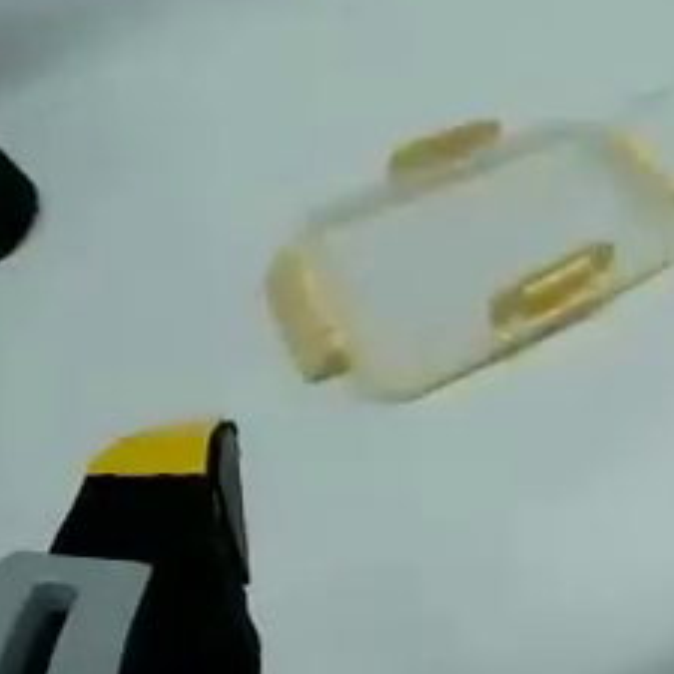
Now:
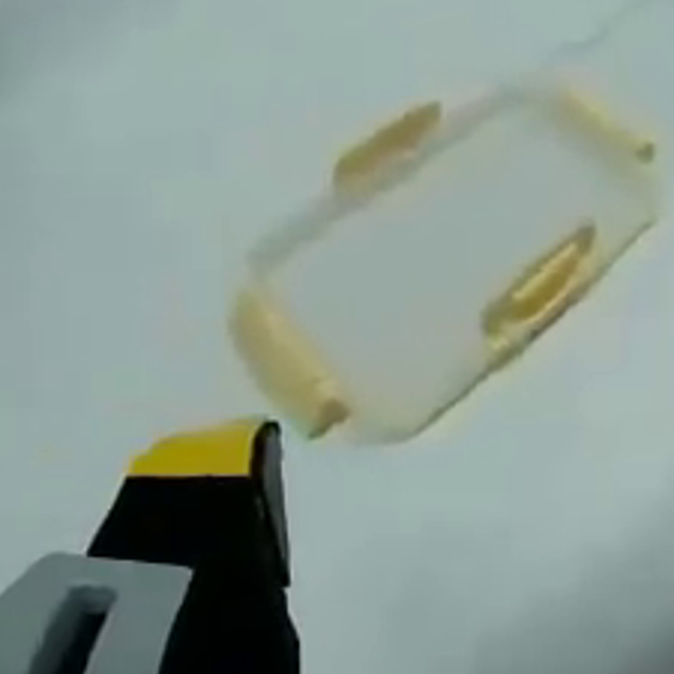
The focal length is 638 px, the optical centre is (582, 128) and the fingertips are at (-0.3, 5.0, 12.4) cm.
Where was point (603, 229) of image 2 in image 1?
[622, 254]
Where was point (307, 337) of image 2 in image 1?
[335, 294]
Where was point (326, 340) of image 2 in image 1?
[350, 302]
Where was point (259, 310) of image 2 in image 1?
[298, 266]
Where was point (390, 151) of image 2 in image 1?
[445, 156]
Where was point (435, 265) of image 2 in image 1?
[464, 259]
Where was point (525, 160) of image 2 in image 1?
[565, 186]
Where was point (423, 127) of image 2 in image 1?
[480, 140]
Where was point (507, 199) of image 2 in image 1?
[543, 215]
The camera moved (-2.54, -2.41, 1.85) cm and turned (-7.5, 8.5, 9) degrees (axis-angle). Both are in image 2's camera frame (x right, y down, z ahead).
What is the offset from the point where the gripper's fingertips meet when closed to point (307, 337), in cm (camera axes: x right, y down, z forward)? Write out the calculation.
In image 1: (335, 294)
Lens distortion: large, but it has little effect on this depth
With the camera's turn undone = (335, 294) rotated by (7.5, -8.5, -9) degrees = (253, 261)
Shift in y = 261 - 337 = -76 px
Pixels from centre = 261 - 128 = 133 px
Depth = (focal length · move down - pixels from centre · move ahead) / shift = (638 · (-2.41) - 133 · 1.85) / (-76) = (-1537.58 - 246.05) / (-76) = -1783.63 / (-76) = 23.5 cm
Right of the camera ≈ -11.4 cm
Down from the camera ≈ 8.6 cm
From the fingertips = (right, down, depth) - fingertips = (-11.4, 8.6, 23.5) - (-0.3, 5.0, 12.4) = (-11.1, 3.6, 11.1) cm
Would closing now pinch that exact spot? no
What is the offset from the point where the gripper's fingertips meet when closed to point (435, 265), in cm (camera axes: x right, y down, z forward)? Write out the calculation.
In image 1: (464, 259)
Lens distortion: small
With the camera's turn undone = (464, 259) rotated by (7.5, -8.5, -9) degrees = (383, 202)
Shift in y = 202 - 265 = -63 px
Pixels from centre = 202 - 128 = 74 px
Depth = (focal length · move down - pixels from centre · move ahead) / shift = (638 · (-2.41) - 74 · 1.85) / (-63) = (-1537.58 - 136.9) / (-63) = -1674.48 / (-63) = 26.6 cm
Right of the camera ≈ -6.3 cm
Down from the camera ≈ 5.9 cm
From the fingertips = (right, down, depth) - fingertips = (-6.3, 5.9, 26.6) - (-0.3, 5.0, 12.4) = (-6.0, 0.9, 14.2) cm
Would closing now pinch that exact spot? no
